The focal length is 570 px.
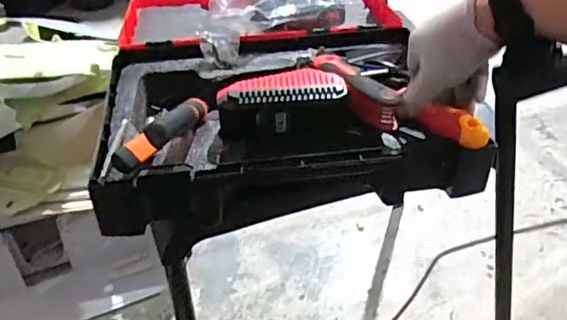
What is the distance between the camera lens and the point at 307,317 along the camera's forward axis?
97.7 centimetres

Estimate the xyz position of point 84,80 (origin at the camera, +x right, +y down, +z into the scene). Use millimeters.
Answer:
(-331, -132, 961)

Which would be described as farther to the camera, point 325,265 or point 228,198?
point 325,265

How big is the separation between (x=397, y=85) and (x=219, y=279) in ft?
1.877

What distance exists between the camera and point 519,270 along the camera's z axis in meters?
1.053

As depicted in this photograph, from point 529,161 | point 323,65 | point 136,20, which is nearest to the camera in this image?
point 323,65

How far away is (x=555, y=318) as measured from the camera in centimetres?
97.7

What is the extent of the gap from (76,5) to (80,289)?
46.68 inches

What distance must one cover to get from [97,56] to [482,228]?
0.846 metres

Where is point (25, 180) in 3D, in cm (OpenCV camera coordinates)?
(-41.7, 3.2, 94.2)

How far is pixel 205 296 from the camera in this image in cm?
102.6

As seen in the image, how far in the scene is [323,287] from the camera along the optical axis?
1.030 metres

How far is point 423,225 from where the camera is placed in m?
1.047

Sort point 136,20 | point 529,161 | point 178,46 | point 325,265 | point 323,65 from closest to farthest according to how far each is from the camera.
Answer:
point 323,65
point 178,46
point 136,20
point 325,265
point 529,161

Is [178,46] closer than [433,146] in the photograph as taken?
No

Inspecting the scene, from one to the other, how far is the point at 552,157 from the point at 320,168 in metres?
1.021

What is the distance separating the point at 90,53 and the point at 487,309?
0.928 metres

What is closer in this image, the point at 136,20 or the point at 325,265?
the point at 136,20

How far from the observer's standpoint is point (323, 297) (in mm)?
1011

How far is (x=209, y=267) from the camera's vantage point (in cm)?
107.0

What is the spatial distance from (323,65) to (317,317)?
525 mm

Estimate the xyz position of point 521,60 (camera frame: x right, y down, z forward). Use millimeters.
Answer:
(193, -81, 451)

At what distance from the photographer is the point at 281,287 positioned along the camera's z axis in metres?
1.032
